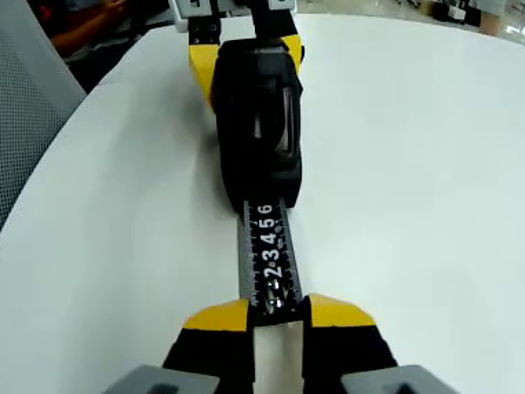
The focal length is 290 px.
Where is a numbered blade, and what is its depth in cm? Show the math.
Location: (269, 274)
Endpoints: (242, 266), (293, 256)
Size in pixels = sqrt((293 - 242)**2 + (266 - 256)**2) = 52 px
Actual size ~ 2.5 cm
Depth = focal length * actual size / size in pixels = 290 * 2.5 / 52 = 13.9 cm
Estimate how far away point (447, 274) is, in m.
0.14
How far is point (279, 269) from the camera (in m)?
0.13
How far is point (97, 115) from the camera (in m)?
0.27
